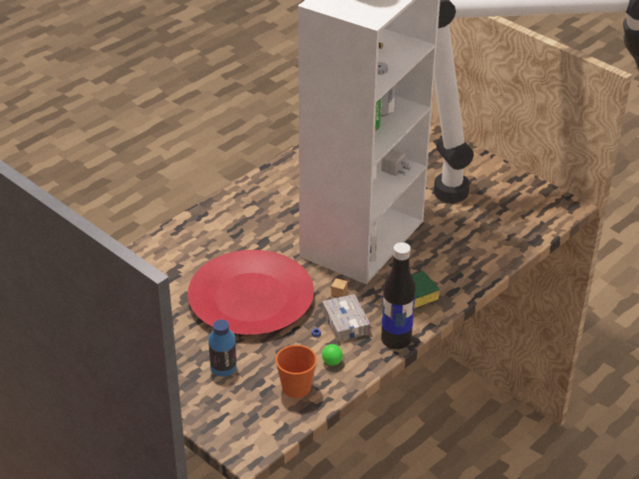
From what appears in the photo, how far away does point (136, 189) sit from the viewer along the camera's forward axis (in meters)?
3.985

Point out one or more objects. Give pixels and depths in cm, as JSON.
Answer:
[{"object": "bottle", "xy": [398, 301], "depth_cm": 235.7}, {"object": "cup", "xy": [296, 370], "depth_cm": 236.3}]

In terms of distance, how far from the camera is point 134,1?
16.108ft

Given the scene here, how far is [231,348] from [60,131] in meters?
2.092

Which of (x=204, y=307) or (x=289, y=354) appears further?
(x=204, y=307)

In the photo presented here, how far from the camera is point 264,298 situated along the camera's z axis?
8.330ft

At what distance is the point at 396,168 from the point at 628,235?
146.3cm

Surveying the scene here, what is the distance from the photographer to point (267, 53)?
15.159 ft

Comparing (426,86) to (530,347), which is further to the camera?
(530,347)

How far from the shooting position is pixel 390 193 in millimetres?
2564

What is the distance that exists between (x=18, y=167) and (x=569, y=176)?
1.990m

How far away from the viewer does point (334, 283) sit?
2543 millimetres

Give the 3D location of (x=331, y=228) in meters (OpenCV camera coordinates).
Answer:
(0.023, -0.022, 2.546)

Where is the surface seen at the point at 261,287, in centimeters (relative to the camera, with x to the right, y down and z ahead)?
(-11.8, 9.8, 256.5)

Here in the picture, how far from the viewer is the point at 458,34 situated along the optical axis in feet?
9.296

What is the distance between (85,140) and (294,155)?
145.9cm

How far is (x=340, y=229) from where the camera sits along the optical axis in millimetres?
2532

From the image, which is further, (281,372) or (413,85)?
(413,85)
